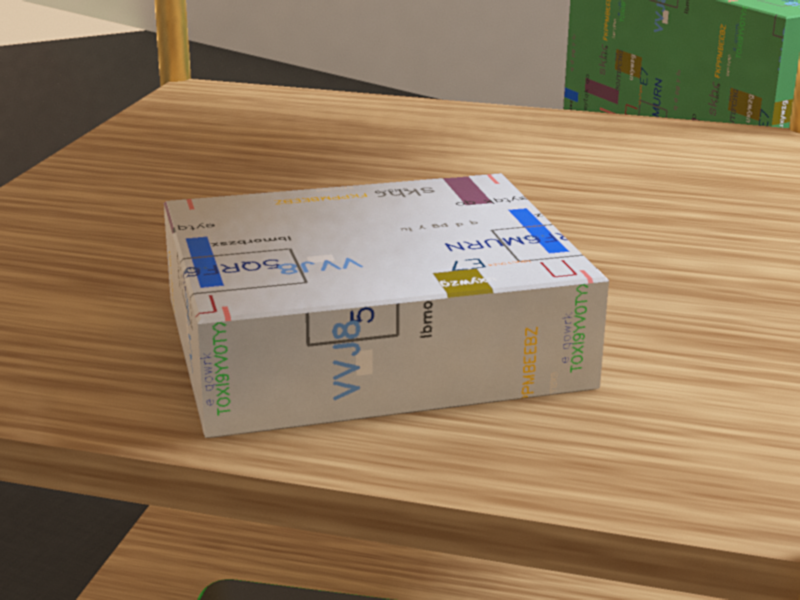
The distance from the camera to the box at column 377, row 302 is 283mm.
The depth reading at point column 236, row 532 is 566mm.
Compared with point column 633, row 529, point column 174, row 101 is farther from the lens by 268mm.
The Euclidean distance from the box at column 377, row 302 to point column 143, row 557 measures 305mm.
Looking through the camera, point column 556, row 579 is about 538mm away.
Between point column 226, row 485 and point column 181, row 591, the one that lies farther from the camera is point column 181, row 591.
